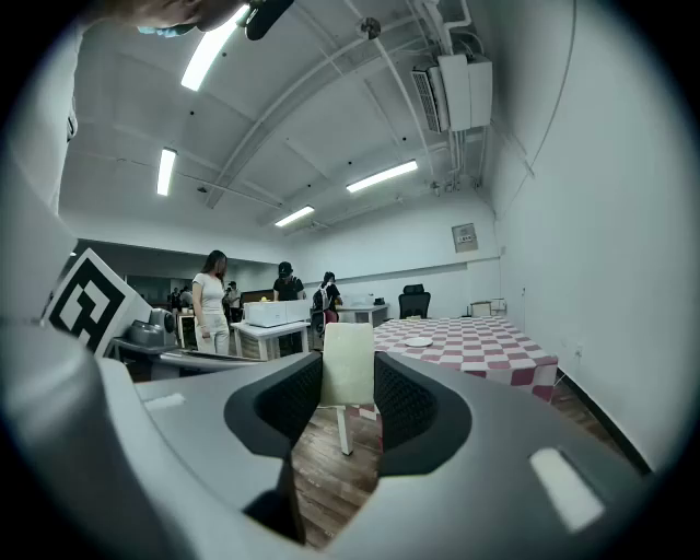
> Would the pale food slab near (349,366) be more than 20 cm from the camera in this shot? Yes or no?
No
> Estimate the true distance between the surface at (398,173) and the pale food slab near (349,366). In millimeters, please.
The segment joining the surface at (398,173) and the pale food slab near (349,366) has a length of 2818 mm.
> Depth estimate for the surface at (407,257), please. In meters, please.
Along the camera's viewing axis, the surface at (407,257) is 3.563 m out.
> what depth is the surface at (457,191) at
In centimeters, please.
The surface at (457,191) sits 294.8 cm from the camera.
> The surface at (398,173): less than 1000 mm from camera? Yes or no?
No
